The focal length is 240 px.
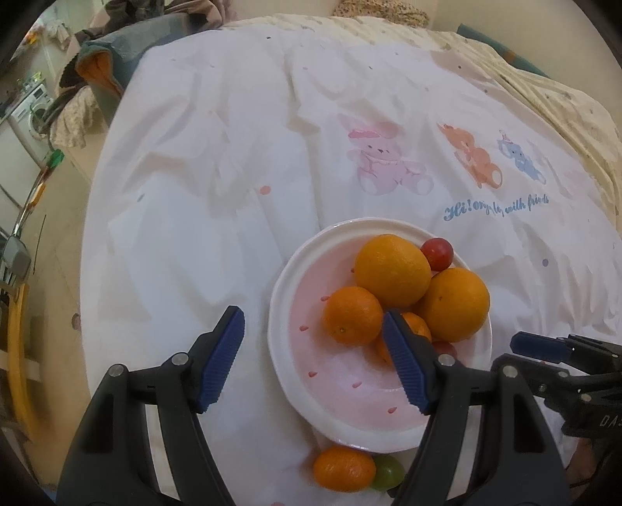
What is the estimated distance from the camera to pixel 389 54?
1.583 feet

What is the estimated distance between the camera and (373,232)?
0.213 m

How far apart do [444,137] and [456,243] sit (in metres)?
0.180

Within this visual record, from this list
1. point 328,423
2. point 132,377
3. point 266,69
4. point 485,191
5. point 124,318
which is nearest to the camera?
point 132,377

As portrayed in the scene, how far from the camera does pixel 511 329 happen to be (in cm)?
17.2

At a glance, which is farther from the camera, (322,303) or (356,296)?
(322,303)

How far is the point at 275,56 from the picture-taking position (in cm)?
37.4

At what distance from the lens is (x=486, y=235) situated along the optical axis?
219mm

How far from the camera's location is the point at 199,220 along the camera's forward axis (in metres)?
0.207

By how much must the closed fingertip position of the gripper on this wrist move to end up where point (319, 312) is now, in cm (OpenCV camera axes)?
(0.6, 1.5, 5.7)

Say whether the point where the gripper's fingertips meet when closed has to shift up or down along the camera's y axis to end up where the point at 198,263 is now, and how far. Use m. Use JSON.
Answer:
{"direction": "up", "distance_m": 0.023}

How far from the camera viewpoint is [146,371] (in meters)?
0.065

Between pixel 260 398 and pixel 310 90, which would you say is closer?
pixel 260 398

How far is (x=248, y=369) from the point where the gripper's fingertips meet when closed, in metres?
0.071

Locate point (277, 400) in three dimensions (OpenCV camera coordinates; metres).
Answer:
(-0.025, 0.106, 0.144)

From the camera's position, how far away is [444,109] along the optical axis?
34.5 centimetres

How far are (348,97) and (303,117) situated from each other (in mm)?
109

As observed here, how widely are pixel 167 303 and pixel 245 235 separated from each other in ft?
0.291

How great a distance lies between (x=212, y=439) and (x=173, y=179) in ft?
0.800

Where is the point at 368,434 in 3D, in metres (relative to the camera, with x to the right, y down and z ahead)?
(0.038, 0.126, 0.124)

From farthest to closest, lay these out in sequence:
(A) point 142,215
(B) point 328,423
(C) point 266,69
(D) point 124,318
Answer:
(C) point 266,69
(A) point 142,215
(D) point 124,318
(B) point 328,423

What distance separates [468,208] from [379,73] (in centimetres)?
36.3

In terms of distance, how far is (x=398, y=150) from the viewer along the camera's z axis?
28.6 cm

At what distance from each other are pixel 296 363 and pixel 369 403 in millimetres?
67

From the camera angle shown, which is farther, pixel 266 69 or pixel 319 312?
pixel 266 69

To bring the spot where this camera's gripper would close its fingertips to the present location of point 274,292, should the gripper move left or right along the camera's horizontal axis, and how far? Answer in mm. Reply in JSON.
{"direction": "left", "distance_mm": 28}

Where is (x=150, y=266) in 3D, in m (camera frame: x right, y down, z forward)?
(-0.138, 0.014, 0.170)
